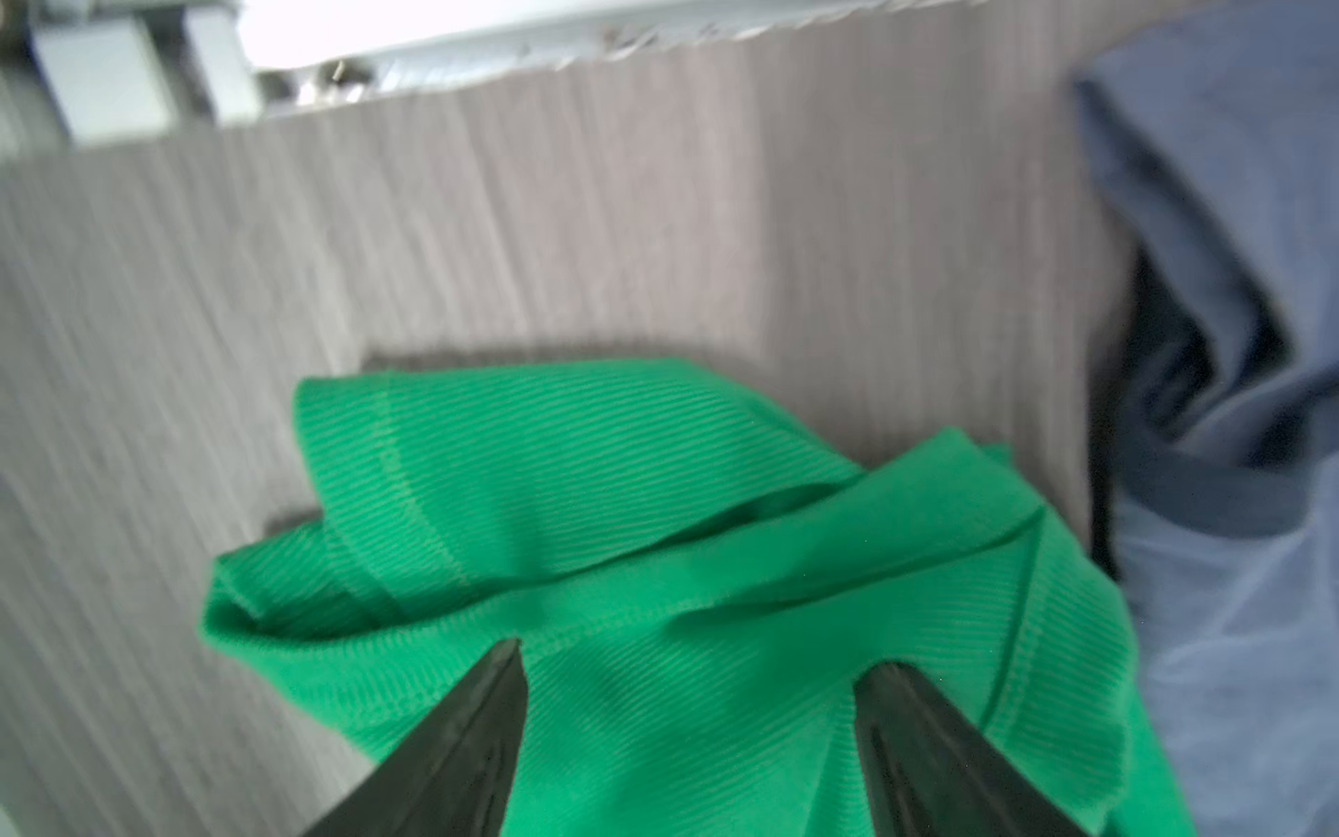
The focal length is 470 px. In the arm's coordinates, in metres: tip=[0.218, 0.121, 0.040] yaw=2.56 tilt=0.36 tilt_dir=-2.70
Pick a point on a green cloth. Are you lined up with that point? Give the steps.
Green cloth: at (611, 513)
Spot straight below the gripper: (663, 635)
Offset right in the picture ~ -0.011 m
Offset up in the picture ~ 0.028 m
Picture right, in the arm's axes = (cos(yaw), sin(yaw)) = (cos(2.56), sin(2.56)) = (-0.836, 0.549)
Picture up, in the arm's axes = (-sin(yaw), cos(yaw)) = (-0.549, -0.836)
Move = offset right * picture right + offset up * picture up = -0.011 * (-0.836, 0.549) + 0.028 * (-0.549, -0.836) = (-0.006, -0.029) m
Goal = tip + move = (0.218, 0.121) + (-0.006, -0.029) = (0.212, 0.092) m
Distance to move = sqrt((-0.006)**2 + (-0.029)**2) = 0.030 m
Lined up (within 0.02 m)? 0.030 >= 0.02, so no
